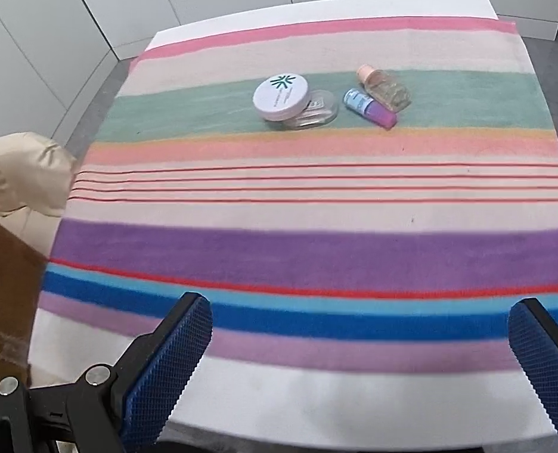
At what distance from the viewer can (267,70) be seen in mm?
416

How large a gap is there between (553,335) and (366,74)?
32.3 centimetres

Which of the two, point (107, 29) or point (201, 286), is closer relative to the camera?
point (201, 286)

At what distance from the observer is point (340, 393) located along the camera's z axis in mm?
241

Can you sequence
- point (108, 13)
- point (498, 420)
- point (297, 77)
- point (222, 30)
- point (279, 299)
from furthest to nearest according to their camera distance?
point (108, 13) → point (222, 30) → point (297, 77) → point (279, 299) → point (498, 420)

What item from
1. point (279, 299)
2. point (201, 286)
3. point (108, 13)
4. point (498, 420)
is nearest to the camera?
point (498, 420)

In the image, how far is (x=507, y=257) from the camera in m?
0.24

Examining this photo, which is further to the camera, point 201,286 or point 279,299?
point 201,286

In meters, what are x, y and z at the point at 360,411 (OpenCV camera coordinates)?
(0.051, 0.131, 0.231)

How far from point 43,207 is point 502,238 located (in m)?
0.59

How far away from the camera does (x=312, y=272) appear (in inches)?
11.32

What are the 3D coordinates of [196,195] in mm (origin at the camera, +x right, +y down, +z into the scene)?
(-82, -29, 357)

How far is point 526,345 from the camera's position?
86 mm

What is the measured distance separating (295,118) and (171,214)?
15.4 centimetres

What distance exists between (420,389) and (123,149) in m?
0.41

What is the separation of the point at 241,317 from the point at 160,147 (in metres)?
0.23

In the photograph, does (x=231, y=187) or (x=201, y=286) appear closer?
(x=201, y=286)

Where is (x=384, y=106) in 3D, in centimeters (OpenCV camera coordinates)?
(9.8, -11.4, 32.6)

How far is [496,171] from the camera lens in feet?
0.90

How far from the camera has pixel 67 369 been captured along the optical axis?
31.6cm

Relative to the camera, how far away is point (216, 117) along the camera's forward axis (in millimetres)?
400

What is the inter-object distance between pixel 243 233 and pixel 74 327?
214mm

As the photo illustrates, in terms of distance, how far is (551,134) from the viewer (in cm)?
27.2
